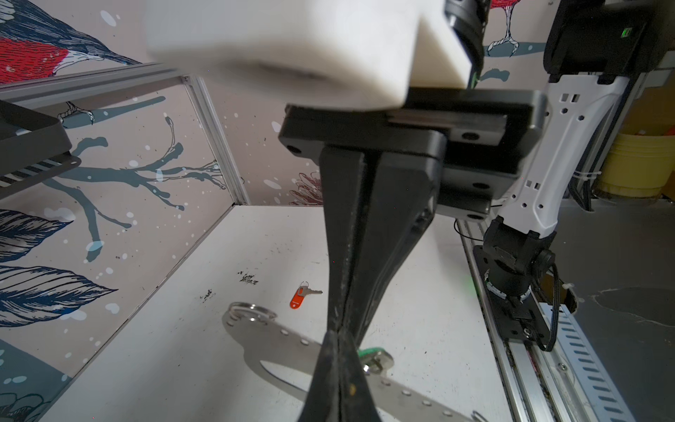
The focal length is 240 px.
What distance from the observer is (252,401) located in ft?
1.191

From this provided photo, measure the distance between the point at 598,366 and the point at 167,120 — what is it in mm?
982

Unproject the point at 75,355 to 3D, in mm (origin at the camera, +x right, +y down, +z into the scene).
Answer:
(-505, 271, 460)

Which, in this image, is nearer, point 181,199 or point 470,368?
point 470,368

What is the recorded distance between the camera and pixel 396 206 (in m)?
0.088

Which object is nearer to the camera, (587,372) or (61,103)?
(587,372)

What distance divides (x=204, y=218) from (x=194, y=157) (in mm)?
178

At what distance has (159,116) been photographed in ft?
2.022

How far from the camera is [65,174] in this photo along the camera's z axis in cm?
45.2

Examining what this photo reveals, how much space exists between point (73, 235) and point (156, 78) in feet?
1.219

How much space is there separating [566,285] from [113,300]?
923 mm

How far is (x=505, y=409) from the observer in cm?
31.8

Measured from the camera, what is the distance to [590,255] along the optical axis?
0.482m

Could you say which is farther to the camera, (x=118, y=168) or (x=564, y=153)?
(x=118, y=168)

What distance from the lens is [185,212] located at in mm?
696

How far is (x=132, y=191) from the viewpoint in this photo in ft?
1.849

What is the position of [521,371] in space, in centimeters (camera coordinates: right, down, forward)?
(27.1, 22.7, 34.6)
